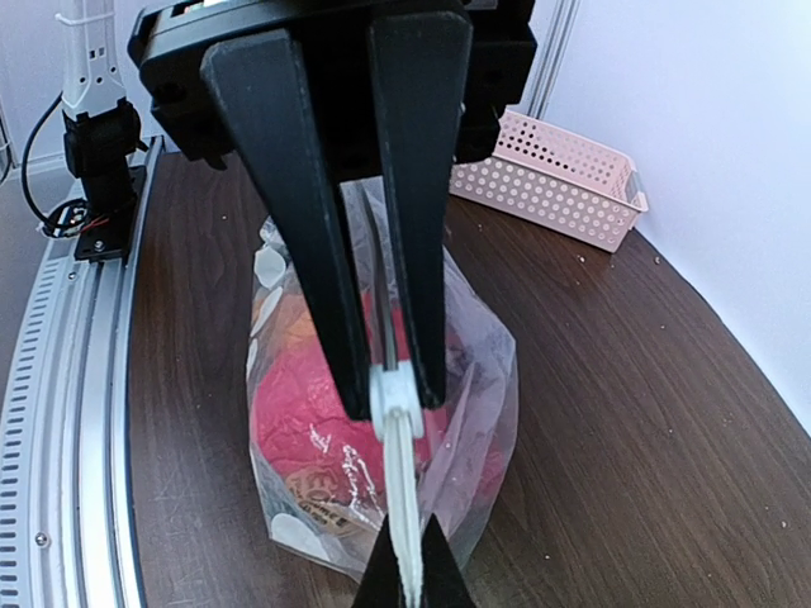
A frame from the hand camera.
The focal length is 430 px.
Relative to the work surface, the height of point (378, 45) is 0.279m.
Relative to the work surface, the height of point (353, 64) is 0.271m.
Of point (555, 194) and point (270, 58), point (555, 194) is lower.
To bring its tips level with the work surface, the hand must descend 0.193m.
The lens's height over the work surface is 0.295m.
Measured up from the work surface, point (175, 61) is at 0.273m.
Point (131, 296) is 0.000m above the work surface.
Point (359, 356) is 0.232m above the work surface.
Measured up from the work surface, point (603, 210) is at 0.061m.
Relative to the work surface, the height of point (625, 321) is 0.000m.
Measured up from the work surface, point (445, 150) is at 0.264m.
